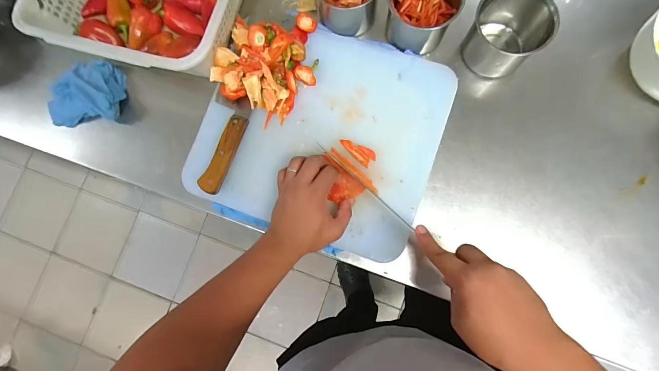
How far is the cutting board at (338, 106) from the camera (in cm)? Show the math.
Edge pixels: (211, 99), (429, 174)
True size ≈ 39.5 cm
Size in the image = √((429 - 211)² + (174 - 99)²) = 231 px
Focal length ≈ 330 px
Distance = focal length × true size / size in the image = 330 × 39.5 / 231 = 56.4 cm
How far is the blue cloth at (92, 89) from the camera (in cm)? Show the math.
Edge pixels: (51, 93), (127, 93)
True size ≈ 13.9 cm
Size in the image = 127 - 51 = 76 px
Distance = focal length × true size / size in the image = 330 × 13.9 / 76 = 60.4 cm
